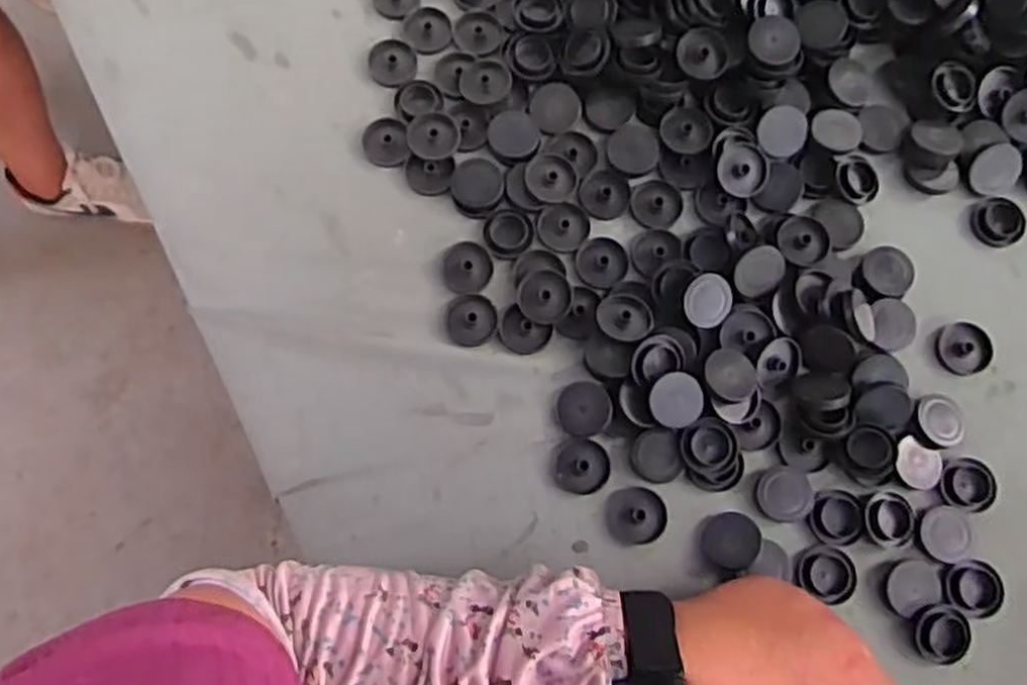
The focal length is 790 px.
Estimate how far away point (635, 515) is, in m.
0.47
